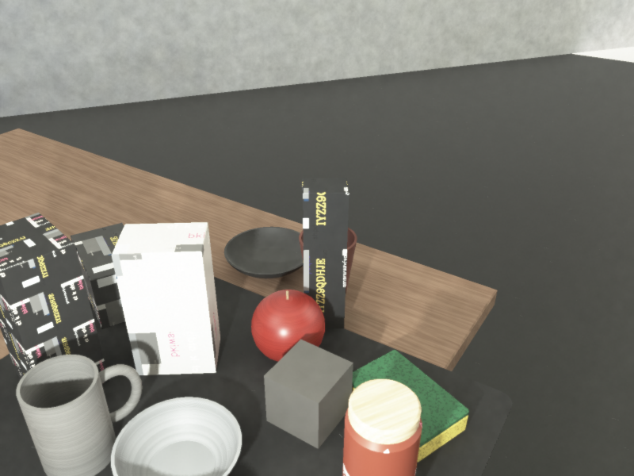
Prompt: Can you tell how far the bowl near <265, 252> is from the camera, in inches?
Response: 34.0 inches

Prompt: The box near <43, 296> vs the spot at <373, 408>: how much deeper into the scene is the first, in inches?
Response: 3.3 inches

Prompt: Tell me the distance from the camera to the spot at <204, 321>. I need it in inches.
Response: 24.3 inches

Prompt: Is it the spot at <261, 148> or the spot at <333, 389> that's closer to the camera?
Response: The spot at <333, 389>

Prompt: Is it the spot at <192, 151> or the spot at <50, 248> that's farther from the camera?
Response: The spot at <192, 151>

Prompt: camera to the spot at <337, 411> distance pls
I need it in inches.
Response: 23.0 inches

